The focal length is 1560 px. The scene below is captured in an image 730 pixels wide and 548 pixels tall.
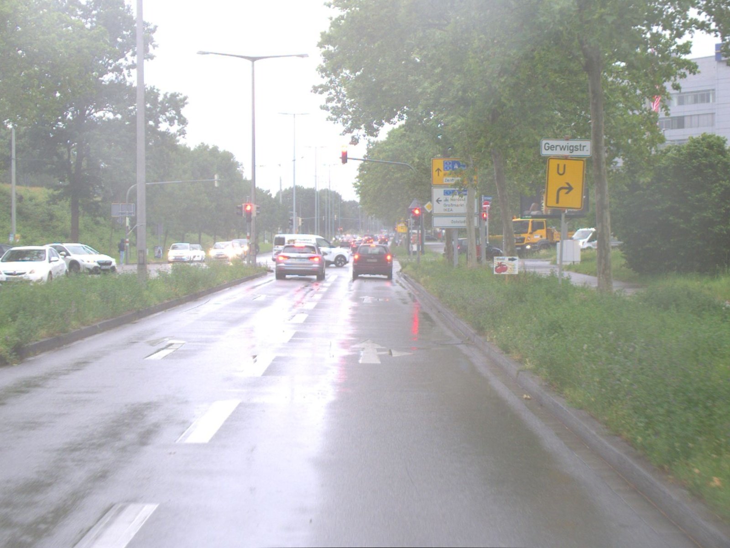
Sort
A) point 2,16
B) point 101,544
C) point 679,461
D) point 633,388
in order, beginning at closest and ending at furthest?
1. point 101,544
2. point 679,461
3. point 633,388
4. point 2,16

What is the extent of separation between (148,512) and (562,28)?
13206 millimetres

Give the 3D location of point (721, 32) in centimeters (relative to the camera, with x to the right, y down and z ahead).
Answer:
(609, -410, 2661)

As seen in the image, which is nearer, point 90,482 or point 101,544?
point 101,544

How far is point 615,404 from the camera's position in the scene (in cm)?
1256

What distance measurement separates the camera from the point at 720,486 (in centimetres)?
873

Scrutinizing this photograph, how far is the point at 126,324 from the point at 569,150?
8.57 metres

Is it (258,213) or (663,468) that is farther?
(258,213)

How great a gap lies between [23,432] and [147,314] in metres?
16.8

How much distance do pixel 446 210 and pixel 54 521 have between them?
57.8 metres

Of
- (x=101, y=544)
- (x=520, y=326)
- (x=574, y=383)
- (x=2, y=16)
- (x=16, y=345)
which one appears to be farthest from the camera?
(x=2, y=16)

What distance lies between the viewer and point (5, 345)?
18803 mm

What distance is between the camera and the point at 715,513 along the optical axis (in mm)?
8225

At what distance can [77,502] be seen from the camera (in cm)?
912

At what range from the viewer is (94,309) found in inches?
997

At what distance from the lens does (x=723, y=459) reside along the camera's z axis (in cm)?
985

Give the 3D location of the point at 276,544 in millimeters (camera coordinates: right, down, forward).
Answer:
(-457, 1388, 8089)

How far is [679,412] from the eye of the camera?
10.4 m

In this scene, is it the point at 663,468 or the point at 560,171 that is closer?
the point at 663,468

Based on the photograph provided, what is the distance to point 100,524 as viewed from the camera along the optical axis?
8508mm

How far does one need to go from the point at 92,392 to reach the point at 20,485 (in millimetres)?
6029

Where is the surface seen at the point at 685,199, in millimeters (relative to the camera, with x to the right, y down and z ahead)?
(11309, -2609, 54990)

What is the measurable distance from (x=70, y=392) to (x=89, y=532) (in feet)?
23.8
